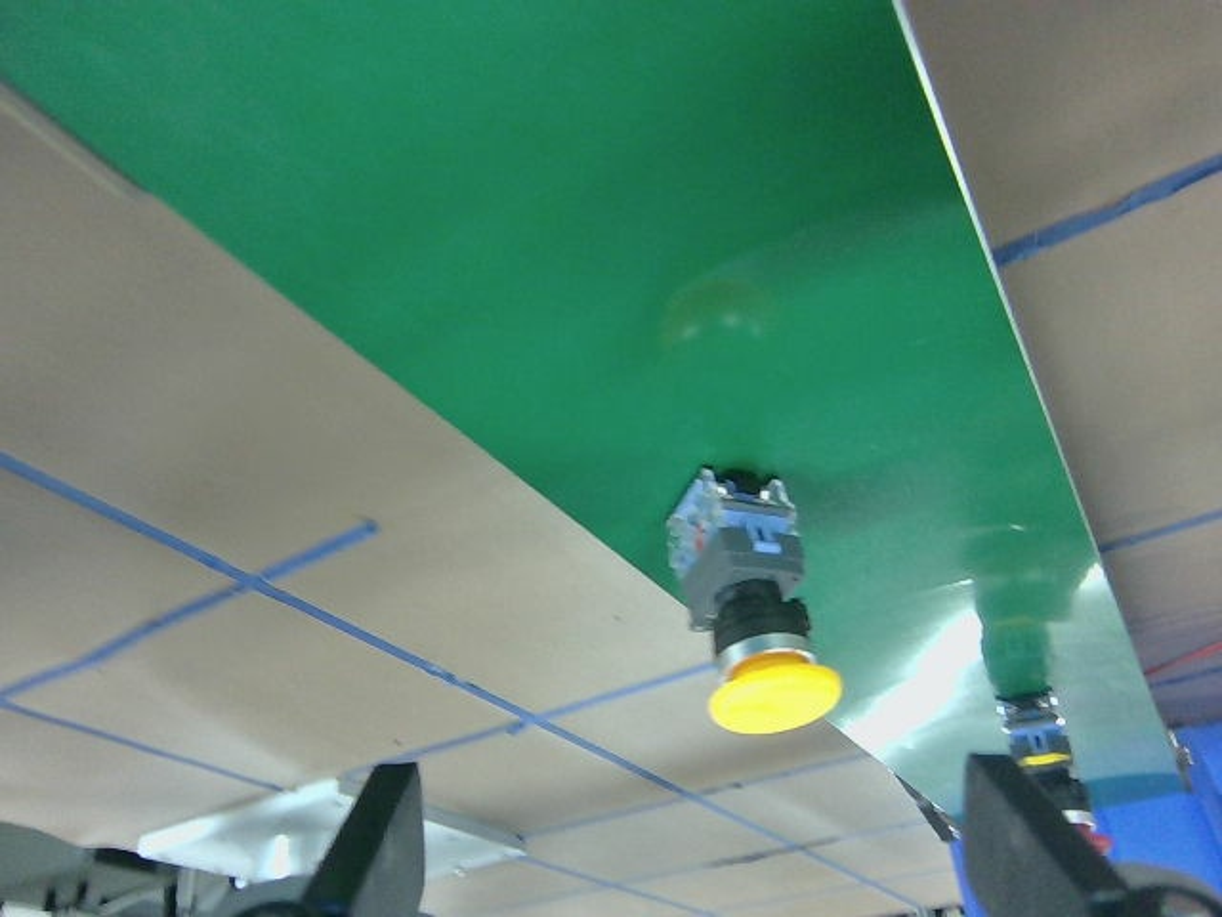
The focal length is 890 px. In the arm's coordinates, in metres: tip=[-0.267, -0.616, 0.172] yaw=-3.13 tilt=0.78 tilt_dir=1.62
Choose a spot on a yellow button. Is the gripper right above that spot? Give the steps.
Yellow button: pixel (778, 692)
Where the gripper would land: (641, 335)
Error right in the image ≈ 0.036 m
Error up in the image ≈ -0.086 m
Image right, in the arm's axes = (cos(yaw), sin(yaw)) = (cos(-3.13), sin(-3.13)) = (-1.000, -0.012)
Image up, in the arm's axes = (-sin(yaw), cos(yaw)) = (0.012, -1.000)
Move = error right × image right + error up × image up = 0.036 × (-1.000, -0.012) + (-0.086) × (0.012, -1.000) = (-0.037, 0.086) m
Target = tip + move = (-0.267, -0.616) + (-0.037, 0.086) = (-0.304, -0.530) m
Distance to move = √((-0.037)² + 0.086²) = 0.094 m
Lined up (within 0.02 m)? 0.094 ≥ 0.02, so no
